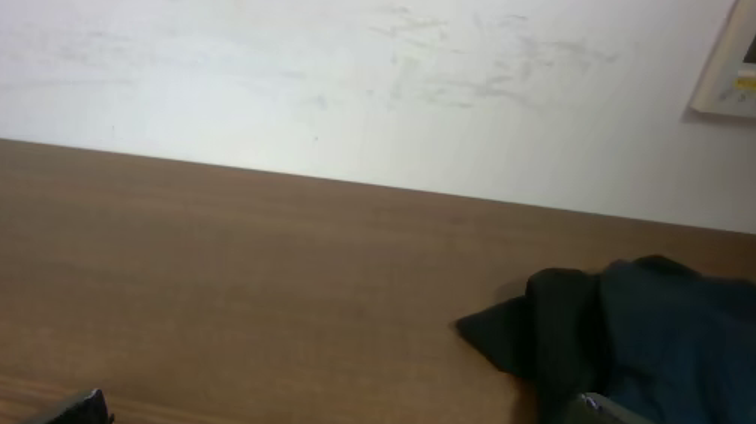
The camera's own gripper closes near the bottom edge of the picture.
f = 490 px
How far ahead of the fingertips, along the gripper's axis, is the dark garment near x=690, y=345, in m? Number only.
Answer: 0.178
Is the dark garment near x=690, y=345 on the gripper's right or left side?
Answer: right
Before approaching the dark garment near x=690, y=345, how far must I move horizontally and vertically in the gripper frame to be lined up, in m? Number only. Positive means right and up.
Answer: [0.221, -0.116]
